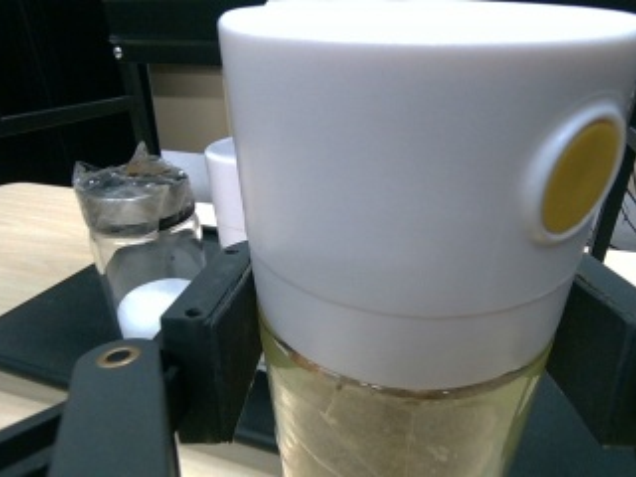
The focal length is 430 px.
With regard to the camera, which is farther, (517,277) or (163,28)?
(163,28)

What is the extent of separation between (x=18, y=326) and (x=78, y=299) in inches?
1.55

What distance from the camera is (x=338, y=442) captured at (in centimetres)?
6.6

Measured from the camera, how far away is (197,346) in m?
0.064

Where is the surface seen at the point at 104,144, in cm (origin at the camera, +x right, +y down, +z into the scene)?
(-70.7, -31.6, 150.7)

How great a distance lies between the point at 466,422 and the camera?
0.059 meters

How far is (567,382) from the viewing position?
0.252ft

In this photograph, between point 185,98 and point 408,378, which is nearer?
point 408,378

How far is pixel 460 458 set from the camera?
63 mm

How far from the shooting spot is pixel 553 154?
0.038m

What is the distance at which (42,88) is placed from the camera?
4.435 ft

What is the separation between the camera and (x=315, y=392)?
6.3cm

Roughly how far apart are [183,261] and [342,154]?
22.3 cm

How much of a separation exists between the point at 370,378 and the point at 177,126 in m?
1.897

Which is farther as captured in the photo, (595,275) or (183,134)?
(183,134)

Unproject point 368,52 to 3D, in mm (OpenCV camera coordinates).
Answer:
(4, -16, 36)

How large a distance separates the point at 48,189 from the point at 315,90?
2.139 feet

